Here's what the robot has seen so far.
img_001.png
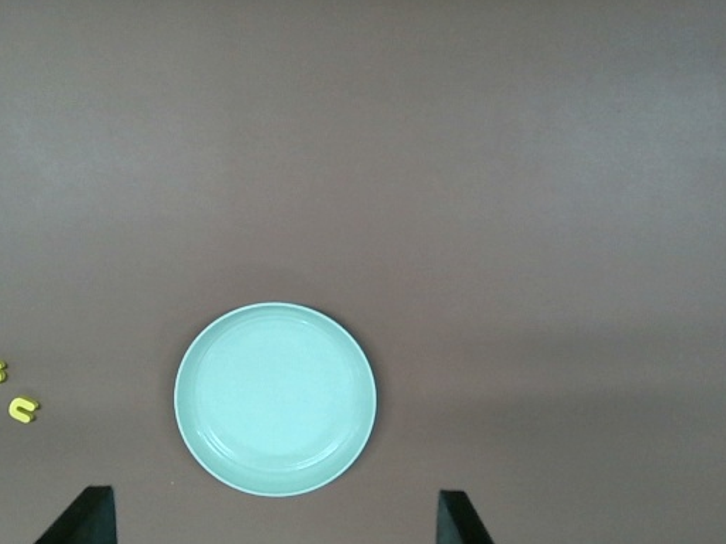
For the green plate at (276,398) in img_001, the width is 20 cm.
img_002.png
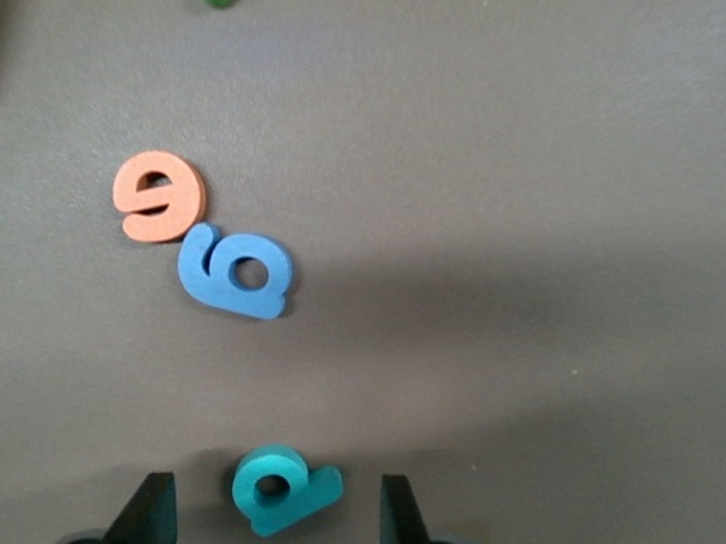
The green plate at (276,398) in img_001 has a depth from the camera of 56 cm.
